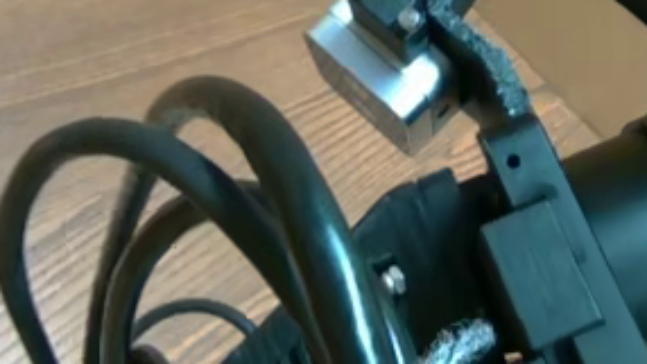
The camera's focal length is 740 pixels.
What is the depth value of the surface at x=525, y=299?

about 14 cm

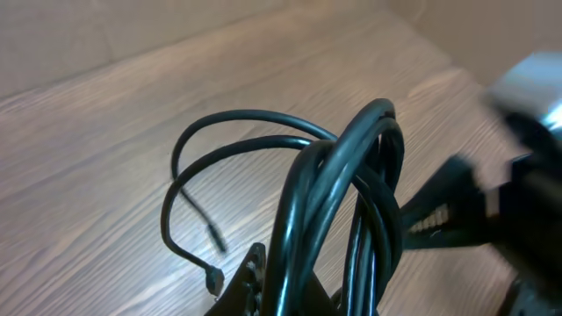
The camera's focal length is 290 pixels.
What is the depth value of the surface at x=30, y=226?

about 36 cm

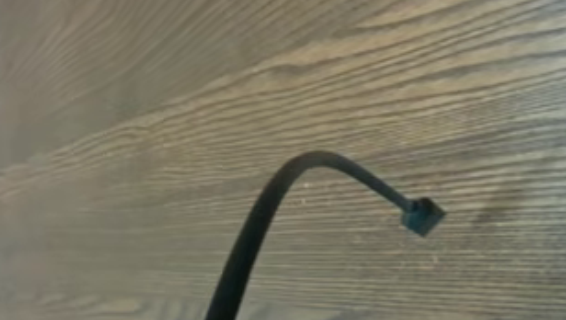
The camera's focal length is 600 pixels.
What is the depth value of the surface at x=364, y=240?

about 34 cm

